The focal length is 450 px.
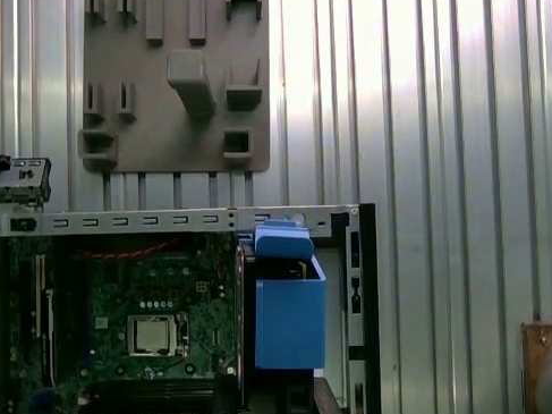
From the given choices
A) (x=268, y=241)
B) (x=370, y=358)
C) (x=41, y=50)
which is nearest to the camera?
(x=268, y=241)

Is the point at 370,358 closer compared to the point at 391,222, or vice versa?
the point at 370,358

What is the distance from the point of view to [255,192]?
0.50m

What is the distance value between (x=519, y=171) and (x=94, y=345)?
50.8 cm

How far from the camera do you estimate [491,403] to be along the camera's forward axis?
510mm

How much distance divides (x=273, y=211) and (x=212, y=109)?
0.645ft

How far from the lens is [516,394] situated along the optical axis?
1.678ft

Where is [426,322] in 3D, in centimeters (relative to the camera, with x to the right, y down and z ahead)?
(16.7, 12.9, 50.9)

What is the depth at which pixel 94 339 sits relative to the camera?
46.4cm

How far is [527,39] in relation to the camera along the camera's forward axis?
0.53 meters

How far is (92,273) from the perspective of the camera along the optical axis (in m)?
0.47

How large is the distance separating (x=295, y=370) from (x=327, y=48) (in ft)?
1.48

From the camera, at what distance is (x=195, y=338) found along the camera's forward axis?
0.47 meters

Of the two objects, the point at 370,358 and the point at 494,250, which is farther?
the point at 494,250

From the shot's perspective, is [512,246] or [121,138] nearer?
[121,138]

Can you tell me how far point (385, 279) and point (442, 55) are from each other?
263mm

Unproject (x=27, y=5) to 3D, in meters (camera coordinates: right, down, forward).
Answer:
(-0.283, -0.230, 0.490)

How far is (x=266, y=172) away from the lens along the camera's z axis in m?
0.50

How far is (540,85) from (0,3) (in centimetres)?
62.3

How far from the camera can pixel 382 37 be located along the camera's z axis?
1.699 ft

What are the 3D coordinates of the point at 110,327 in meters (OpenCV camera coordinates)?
(-0.177, 0.128, 0.466)

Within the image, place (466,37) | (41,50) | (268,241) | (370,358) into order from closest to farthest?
(268,241), (370,358), (41,50), (466,37)

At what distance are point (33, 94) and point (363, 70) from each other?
1.226ft
